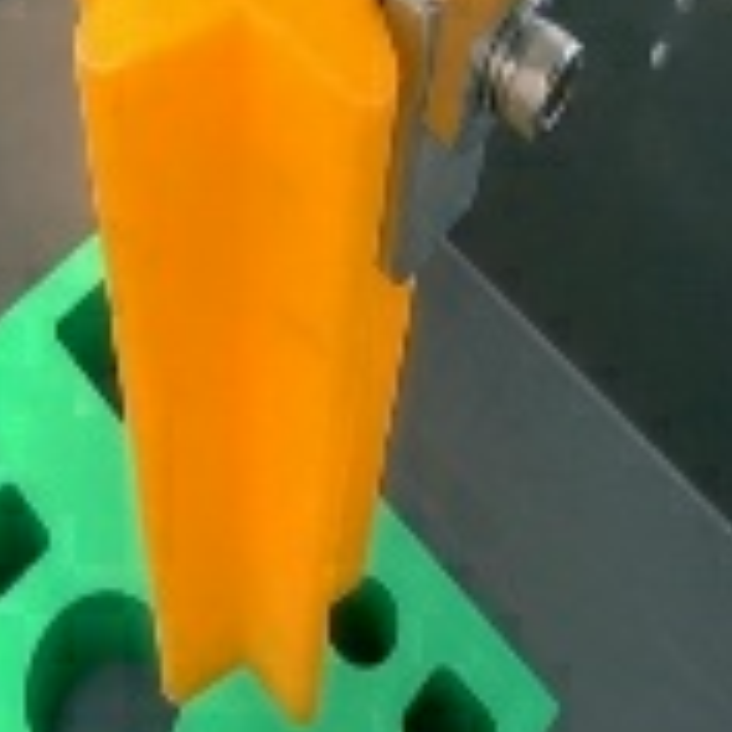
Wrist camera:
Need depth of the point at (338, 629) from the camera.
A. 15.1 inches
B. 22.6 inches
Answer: A. 15.1 inches
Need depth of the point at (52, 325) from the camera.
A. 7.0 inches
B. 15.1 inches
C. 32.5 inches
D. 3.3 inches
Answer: B. 15.1 inches
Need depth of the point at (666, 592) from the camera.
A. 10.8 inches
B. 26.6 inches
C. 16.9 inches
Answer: C. 16.9 inches
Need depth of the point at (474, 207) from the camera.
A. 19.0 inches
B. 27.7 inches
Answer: A. 19.0 inches
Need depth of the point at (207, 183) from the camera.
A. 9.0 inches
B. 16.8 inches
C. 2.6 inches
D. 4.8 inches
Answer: D. 4.8 inches
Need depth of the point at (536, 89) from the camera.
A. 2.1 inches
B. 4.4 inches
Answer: B. 4.4 inches
